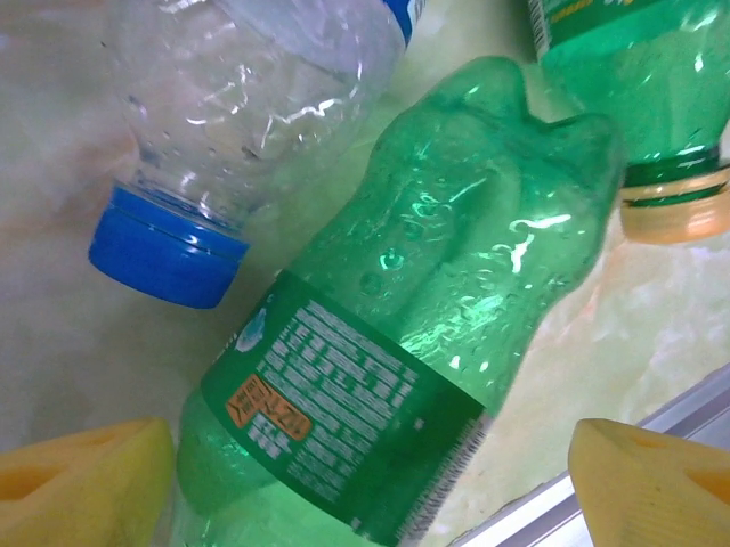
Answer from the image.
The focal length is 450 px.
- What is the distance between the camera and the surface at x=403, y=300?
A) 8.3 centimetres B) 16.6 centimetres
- A
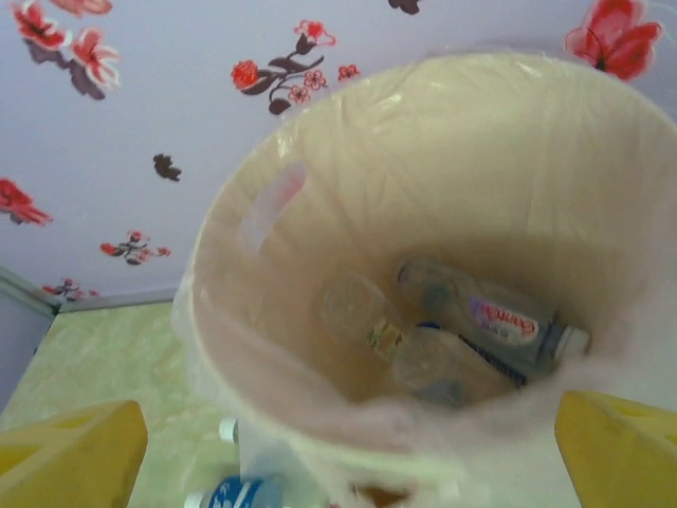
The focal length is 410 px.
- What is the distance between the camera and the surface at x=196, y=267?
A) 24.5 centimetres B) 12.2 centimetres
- A
